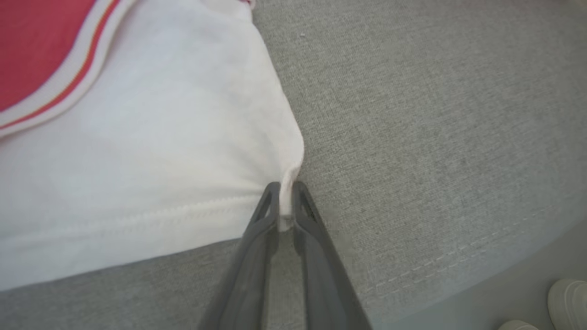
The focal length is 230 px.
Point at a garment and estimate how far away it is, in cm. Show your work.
Location: (135, 178)
Opposite edges: (112, 39), (160, 255)
Size in pixels = sqrt((160 - 112)^2 + (255 - 39)^2) = 221 px
Physical size: about 10.1 cm
Distance from the camera = focal length * physical size / size in pixels = 230 * 10.1 / 221 = 10.5 cm
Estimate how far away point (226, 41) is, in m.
0.103
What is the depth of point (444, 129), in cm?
10.8
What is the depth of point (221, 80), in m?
0.103
